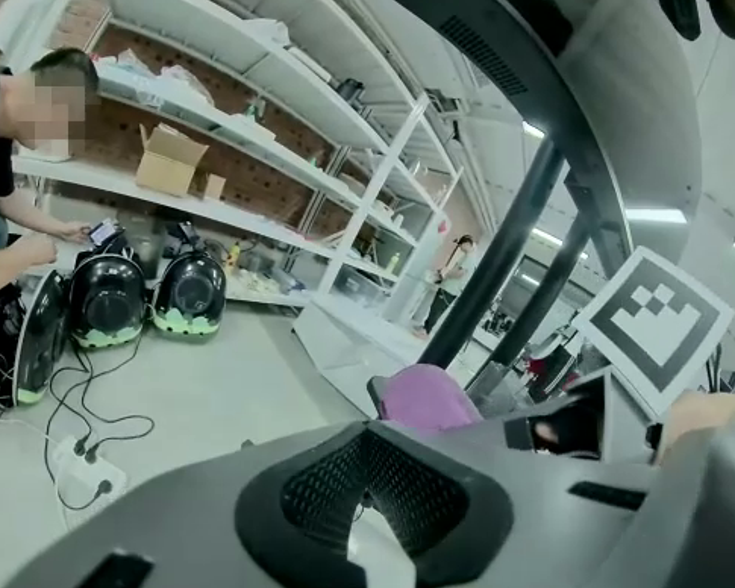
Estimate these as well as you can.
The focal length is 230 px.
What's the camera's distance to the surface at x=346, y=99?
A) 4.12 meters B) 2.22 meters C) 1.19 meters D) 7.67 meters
C

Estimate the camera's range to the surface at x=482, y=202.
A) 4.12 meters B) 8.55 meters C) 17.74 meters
A

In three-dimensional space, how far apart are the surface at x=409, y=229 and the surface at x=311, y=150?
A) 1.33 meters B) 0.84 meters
A

